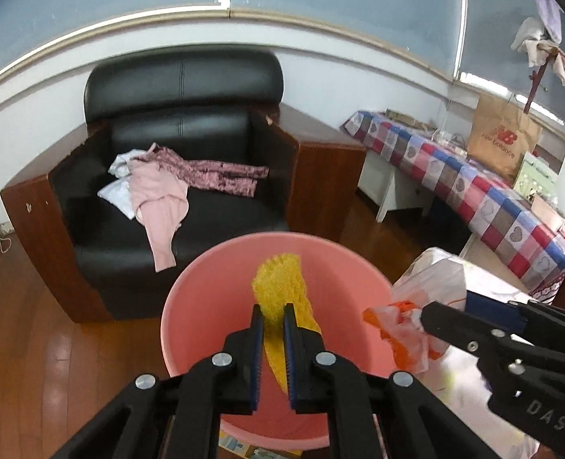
> How much more distant than the point at (83,229) is the point at (171,67), in centimetres?
24.7
> Is the point at (294,333) farther from the camera than the point at (163,169), or is it the other way around?
point at (163,169)
> Estimate how far from the lens the point at (397,98) is. [centimetres]
130.3
> If you measured from the camera, how much farther would the point at (398,134) be than the point at (206,53), in centimetres?
27.5
